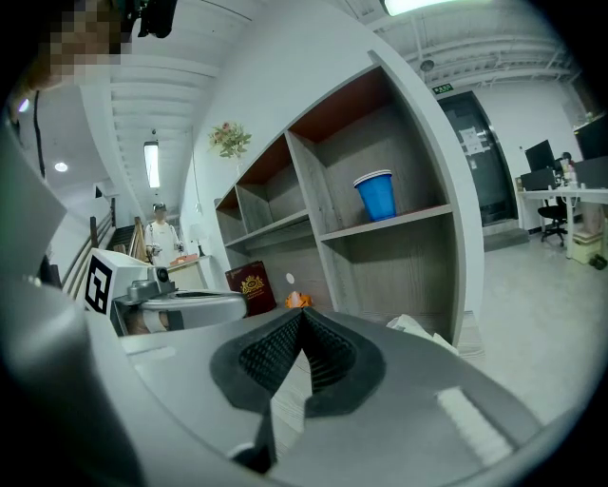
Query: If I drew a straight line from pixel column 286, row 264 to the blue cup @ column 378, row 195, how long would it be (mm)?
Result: I'd say 480 millimetres.
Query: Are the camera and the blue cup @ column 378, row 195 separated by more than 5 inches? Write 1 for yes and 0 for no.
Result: 1
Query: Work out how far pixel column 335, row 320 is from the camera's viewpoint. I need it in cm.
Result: Looks like 8.7 centimetres.
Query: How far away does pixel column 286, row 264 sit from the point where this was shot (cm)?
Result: Somewhere near 61.9 centimetres.
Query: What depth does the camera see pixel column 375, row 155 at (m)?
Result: It's 0.306 metres away.
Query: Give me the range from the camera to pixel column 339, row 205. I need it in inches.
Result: It's roughly 15.8 inches from the lens.
